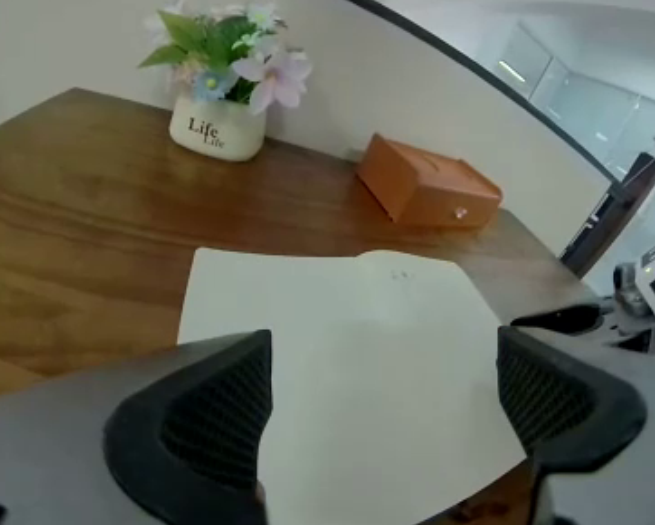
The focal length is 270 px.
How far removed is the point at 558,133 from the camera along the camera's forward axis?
0.479 meters

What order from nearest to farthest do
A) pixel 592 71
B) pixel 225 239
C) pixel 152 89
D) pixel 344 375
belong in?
pixel 344 375 < pixel 225 239 < pixel 152 89 < pixel 592 71

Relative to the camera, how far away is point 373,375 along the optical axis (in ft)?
0.616

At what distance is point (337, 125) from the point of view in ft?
1.419

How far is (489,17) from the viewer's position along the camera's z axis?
1897 mm

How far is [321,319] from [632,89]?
4.222 meters

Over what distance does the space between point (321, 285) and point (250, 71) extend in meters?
0.201

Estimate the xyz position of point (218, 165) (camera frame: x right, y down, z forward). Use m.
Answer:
(-0.139, -0.113, 0.321)

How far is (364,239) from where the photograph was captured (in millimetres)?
314

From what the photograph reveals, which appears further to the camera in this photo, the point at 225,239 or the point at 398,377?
the point at 225,239

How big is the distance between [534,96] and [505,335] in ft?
14.320

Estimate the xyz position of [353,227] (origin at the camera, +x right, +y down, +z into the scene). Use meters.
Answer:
(0.031, -0.042, 0.326)

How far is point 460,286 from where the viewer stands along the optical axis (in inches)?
11.07

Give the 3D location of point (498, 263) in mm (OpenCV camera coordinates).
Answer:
(267, 11, 380)

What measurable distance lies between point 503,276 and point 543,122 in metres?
0.439

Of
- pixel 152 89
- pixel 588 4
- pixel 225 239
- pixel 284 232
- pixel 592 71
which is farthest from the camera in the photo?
pixel 592 71

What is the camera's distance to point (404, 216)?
1.183 feet

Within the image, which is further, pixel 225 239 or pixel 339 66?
pixel 339 66

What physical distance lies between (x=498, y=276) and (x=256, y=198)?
13.58 inches

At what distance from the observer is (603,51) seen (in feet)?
4.974

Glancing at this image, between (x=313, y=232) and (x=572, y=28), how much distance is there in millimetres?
4035

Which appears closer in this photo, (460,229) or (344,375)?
(344,375)

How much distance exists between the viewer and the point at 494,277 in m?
0.344
